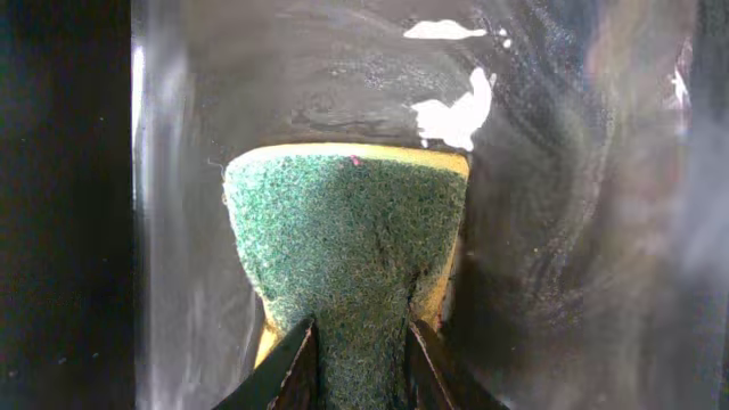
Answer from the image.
What side-to-side motion aligns the claw with the glossy black tray at x=571, y=284? Answer in millimetres.
right by 59mm
Determine the left-right offset of the green scouring sponge at x=346, y=228 from the fingertips. Answer in millimetres.
left by 4mm
How much farther forward along the gripper's pointing direction is the green scouring sponge at x=346, y=228 than the fingertips? Answer in millimetres.
11mm
The green scouring sponge at x=346, y=228: how far above or below the gripper axis, as the wrist camera sees it? Answer in millimetres.
up by 26mm
